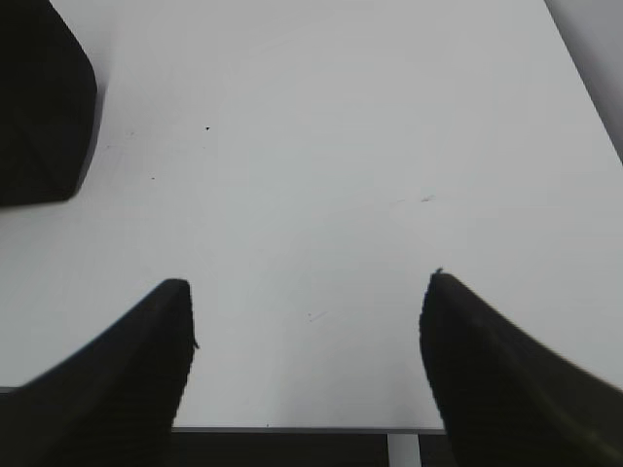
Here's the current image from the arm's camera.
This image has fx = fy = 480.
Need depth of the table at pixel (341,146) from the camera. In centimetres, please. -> 43.8 cm
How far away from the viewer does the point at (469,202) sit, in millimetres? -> 401 mm
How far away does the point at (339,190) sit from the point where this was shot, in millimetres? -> 411 mm
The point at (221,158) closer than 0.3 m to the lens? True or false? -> False
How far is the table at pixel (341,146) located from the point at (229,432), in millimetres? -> 252 mm
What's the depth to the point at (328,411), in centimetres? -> 31.4 cm
